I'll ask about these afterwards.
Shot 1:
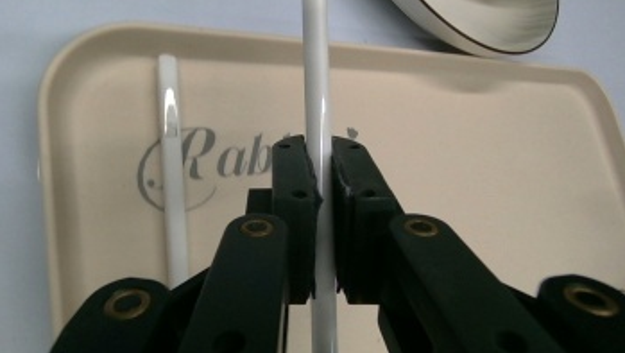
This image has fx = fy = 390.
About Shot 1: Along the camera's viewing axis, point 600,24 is 38.1 cm out.
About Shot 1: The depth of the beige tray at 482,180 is 23.1 cm.
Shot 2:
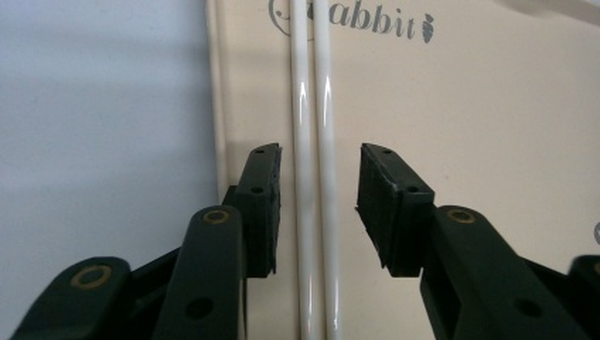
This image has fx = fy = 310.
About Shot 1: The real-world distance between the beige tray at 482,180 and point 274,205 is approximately 18.5 cm.
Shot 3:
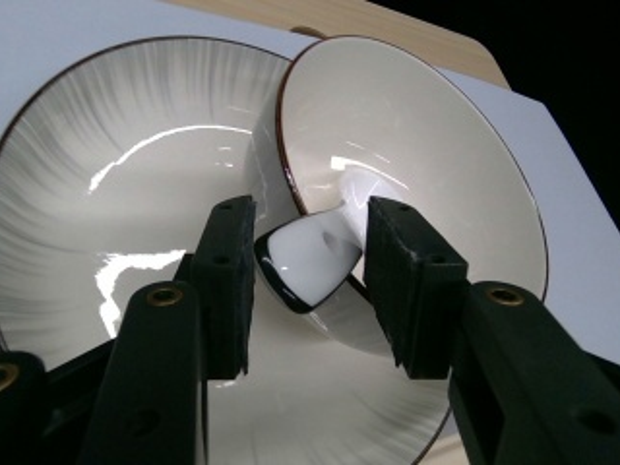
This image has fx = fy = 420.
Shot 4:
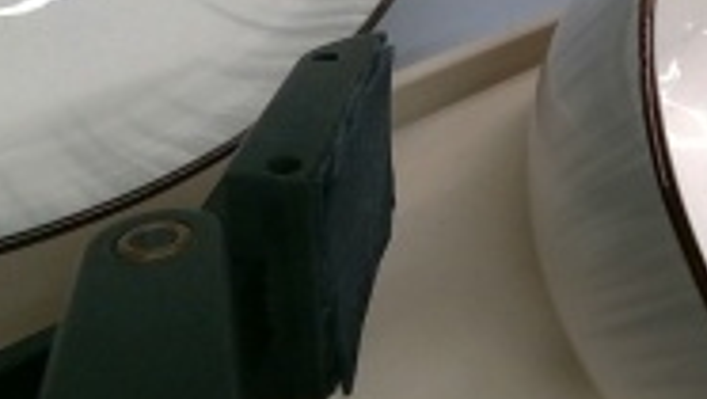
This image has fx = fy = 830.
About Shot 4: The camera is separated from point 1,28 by 12.9 cm.
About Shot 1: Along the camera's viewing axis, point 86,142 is 12.9 cm out.
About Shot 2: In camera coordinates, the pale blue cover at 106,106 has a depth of 10.3 cm.
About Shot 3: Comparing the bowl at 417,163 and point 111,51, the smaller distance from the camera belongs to point 111,51.
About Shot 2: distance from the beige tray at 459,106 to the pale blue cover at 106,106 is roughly 17.1 cm
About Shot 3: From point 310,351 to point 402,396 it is 3.8 cm.
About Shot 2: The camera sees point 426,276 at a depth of 7.7 cm.
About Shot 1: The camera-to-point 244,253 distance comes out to 6.5 cm.
